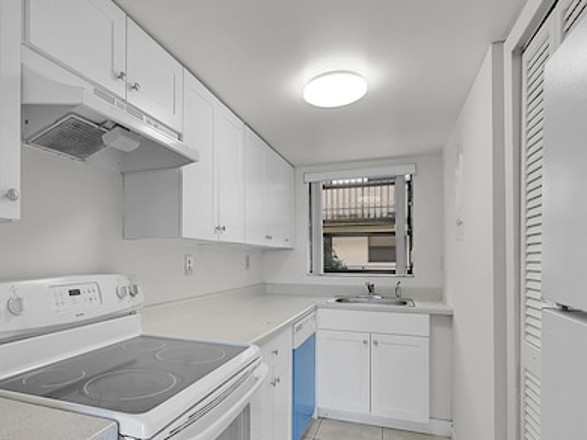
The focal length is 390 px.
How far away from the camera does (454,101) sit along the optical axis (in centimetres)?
244

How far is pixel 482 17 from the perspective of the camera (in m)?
1.63

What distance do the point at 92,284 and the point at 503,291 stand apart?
1.63 m

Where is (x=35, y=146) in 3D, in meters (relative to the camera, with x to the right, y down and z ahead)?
(-0.88, -0.25, 1.23)

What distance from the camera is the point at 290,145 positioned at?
3141 mm

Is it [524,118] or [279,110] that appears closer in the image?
[524,118]

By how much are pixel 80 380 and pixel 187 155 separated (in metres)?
0.87

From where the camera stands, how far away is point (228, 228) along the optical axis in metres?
2.16

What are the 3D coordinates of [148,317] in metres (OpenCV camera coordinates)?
(-0.75, 0.50, 1.85)

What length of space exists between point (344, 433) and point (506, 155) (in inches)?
82.8

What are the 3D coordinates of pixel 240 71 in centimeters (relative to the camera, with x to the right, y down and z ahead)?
(-27, -70, 189)

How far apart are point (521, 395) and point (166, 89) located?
182cm

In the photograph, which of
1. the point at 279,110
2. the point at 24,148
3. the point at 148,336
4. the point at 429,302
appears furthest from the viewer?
the point at 429,302

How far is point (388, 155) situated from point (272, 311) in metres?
1.84

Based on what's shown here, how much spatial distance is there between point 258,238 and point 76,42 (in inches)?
68.3

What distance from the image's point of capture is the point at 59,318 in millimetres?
1160

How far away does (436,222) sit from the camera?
354 centimetres

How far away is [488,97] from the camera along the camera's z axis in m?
1.89

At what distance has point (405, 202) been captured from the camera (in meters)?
3.67

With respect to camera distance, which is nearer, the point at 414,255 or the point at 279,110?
the point at 279,110

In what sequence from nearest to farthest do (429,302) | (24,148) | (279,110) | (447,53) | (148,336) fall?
1. (24,148)
2. (148,336)
3. (447,53)
4. (279,110)
5. (429,302)

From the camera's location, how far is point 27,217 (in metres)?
1.24
